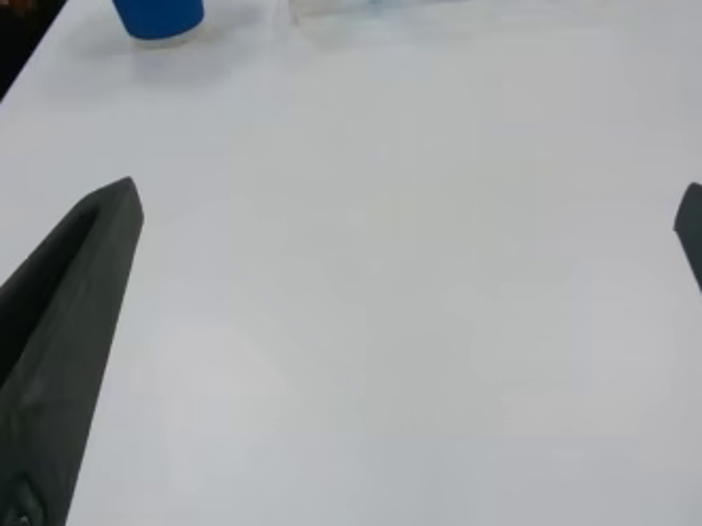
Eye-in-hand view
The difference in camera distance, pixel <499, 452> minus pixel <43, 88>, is -8.6 in.
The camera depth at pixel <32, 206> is 14.7 in.
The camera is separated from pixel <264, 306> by 12.1 in.
